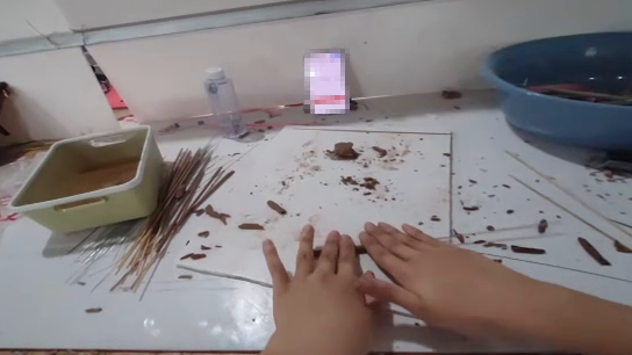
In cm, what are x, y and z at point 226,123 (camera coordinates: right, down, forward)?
(-19.7, -15.6, 75.2)

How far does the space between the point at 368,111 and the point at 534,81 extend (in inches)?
12.26

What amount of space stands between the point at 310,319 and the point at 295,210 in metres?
0.238

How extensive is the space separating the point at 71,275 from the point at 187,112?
1.981 ft

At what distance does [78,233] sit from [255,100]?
52.7cm

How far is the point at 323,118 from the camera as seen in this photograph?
2.635 ft

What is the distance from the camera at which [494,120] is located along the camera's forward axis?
726 mm

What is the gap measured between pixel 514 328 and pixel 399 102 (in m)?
0.677

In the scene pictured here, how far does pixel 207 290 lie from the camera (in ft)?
1.345

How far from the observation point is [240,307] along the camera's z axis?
38.7 cm

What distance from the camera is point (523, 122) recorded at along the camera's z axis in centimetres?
65.5

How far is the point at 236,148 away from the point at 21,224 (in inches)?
16.53

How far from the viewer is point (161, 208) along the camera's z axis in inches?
21.73

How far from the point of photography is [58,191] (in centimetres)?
61.5

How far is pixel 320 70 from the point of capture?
2.450 ft

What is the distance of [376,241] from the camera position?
0.433m

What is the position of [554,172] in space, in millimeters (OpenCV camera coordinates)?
(344, -11, 575)

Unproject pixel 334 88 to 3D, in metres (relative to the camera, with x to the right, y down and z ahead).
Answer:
(0.033, -0.252, 0.766)
